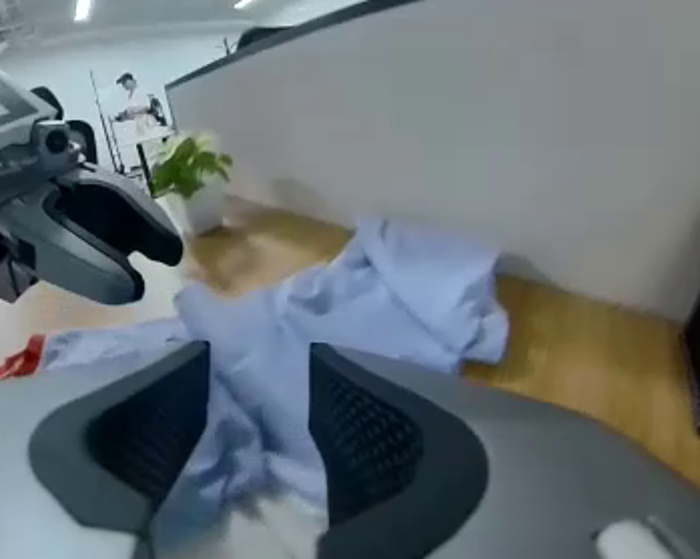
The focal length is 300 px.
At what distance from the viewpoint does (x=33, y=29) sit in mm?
1872

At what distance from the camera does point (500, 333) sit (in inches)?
8.12

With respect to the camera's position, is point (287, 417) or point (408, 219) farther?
point (408, 219)

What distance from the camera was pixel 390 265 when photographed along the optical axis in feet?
0.920

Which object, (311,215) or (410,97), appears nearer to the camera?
(410,97)

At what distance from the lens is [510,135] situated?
217mm

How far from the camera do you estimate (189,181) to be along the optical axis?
33.2 cm

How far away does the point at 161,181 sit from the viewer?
0.322m

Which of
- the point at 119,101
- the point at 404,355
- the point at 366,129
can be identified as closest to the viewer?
the point at 404,355

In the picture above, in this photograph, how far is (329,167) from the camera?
1.127 feet

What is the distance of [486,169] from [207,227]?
0.352 metres

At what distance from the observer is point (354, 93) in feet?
0.897

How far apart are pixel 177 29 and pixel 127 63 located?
120.8 centimetres

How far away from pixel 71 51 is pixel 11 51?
1027 millimetres

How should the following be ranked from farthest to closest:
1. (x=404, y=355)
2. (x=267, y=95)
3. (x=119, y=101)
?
(x=119, y=101)
(x=267, y=95)
(x=404, y=355)

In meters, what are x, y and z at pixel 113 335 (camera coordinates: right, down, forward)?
(-0.200, 0.061, 0.219)

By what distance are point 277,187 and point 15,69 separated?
571.2cm

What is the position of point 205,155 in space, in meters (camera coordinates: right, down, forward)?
(-0.181, -0.156, 0.333)

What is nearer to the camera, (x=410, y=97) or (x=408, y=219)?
(x=410, y=97)

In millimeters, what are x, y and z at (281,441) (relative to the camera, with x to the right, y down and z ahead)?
(-32, 87, 157)

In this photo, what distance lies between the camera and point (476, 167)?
247 millimetres

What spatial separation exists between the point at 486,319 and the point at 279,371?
0.140 meters

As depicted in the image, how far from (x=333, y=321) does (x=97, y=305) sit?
0.814 ft
